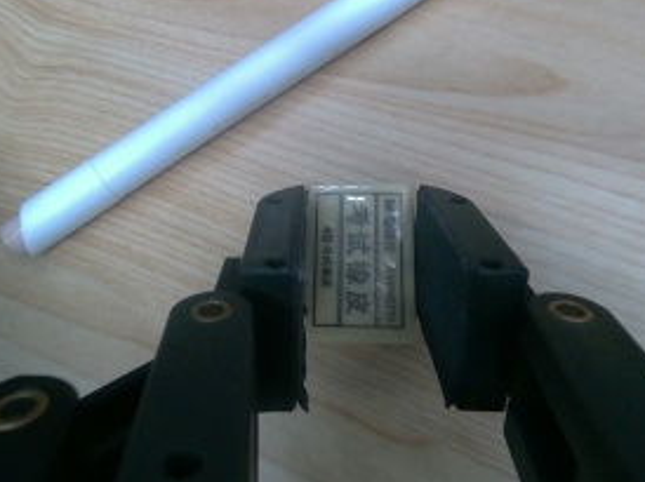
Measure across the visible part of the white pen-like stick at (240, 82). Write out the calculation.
Physical span: about 1.2 cm
Opposite edges: (231, 68), (257, 107)
Apparent span = sqrt((257 - 231)^2 + (107 - 68)^2) = 47 px
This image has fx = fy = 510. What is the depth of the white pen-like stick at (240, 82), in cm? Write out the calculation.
Distance from the camera = focal length * physical span / apparent span = 510 * 1.2 / 47 = 13.0 cm
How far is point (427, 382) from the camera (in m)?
0.11
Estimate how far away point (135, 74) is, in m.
0.14
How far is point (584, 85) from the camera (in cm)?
13.0
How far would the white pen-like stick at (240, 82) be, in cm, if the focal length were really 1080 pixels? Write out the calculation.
Distance from the camera = focal length * physical span / apparent span = 1080 * 1.2 / 47 = 27.6 cm
